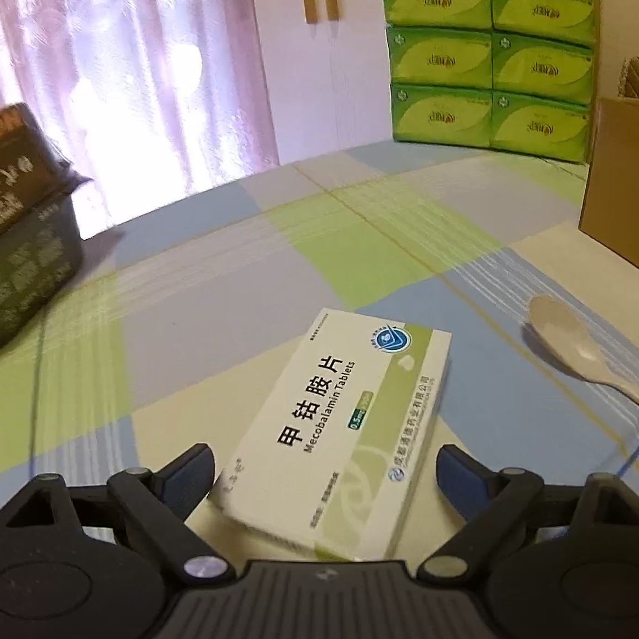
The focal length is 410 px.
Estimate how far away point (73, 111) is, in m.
0.84
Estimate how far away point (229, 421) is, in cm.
19.9
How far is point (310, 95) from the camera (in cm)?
92.0
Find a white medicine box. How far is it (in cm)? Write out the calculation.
Position in the image: (336, 434)
Edges: (262, 405), (424, 456)
Apparent span = √((424 − 262)² + (456 − 405)²) = 170 px
Actual span ≈ 7.0 cm
Depth = focal length × actual span / apparent span = 410 × 7.0 / 170 = 16.9 cm
